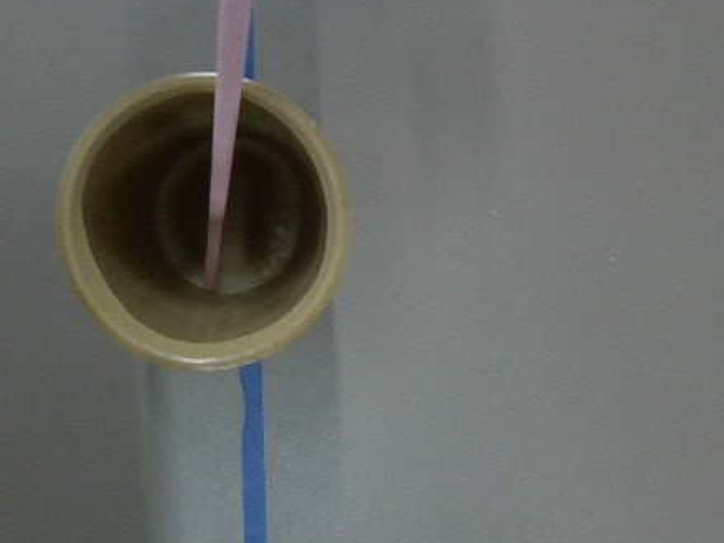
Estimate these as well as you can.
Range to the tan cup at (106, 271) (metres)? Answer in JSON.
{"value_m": 0.225}

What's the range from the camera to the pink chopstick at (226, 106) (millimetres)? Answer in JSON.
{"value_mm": 205}

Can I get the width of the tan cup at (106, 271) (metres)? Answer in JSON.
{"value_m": 0.082}

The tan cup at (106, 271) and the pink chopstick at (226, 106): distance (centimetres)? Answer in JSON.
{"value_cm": 6.3}

